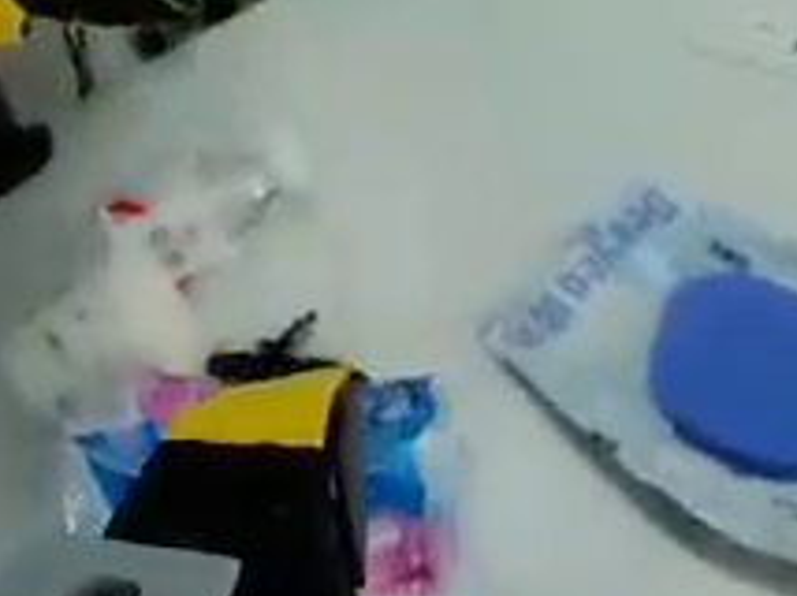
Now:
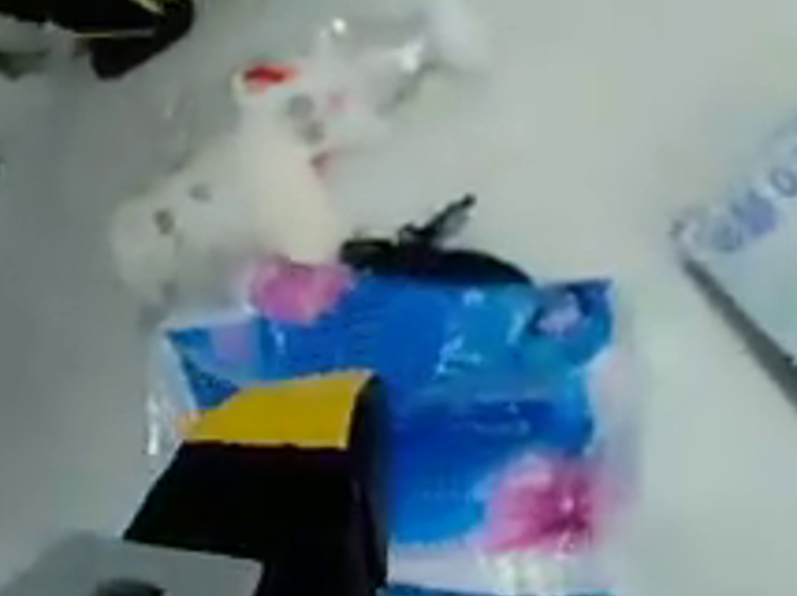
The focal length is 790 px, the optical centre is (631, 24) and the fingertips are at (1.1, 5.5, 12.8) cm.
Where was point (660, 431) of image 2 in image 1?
[481, 498]
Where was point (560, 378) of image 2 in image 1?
[395, 454]
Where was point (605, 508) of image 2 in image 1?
[445, 561]
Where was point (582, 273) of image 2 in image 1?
[410, 372]
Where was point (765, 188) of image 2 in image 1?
[557, 291]
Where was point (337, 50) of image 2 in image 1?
[189, 181]
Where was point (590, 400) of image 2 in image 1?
[420, 472]
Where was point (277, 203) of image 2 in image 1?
[150, 322]
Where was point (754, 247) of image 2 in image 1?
[551, 342]
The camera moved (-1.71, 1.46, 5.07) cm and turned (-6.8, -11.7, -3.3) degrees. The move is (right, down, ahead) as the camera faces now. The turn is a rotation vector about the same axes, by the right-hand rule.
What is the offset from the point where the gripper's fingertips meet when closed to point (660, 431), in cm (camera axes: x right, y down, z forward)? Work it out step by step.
Match in image 1: (481, 498)
Lens distortion: too large to triangulate
Depth by eye ≈ 20.6 cm
Right of the camera ≈ 0.8 cm
Down from the camera ≈ 11.7 cm
From the fingertips = (right, down, depth) - fingertips = (0.8, 11.7, 20.6) - (1.1, 5.5, 12.8) = (-0.3, 6.2, 7.8) cm
Would the fingertips close on that exact spot? no
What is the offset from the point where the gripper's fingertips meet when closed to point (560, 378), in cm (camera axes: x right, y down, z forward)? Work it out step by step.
Match in image 1: (395, 454)
Lens distortion: too large to triangulate
Depth by eye ≈ 18.0 cm
Right of the camera ≈ -1.8 cm
Down from the camera ≈ 8.7 cm
From the fingertips = (right, down, depth) - fingertips = (-1.8, 8.7, 18.0) - (1.1, 5.5, 12.8) = (-2.9, 3.2, 5.2) cm
Would the fingertips close on that exact spot? no
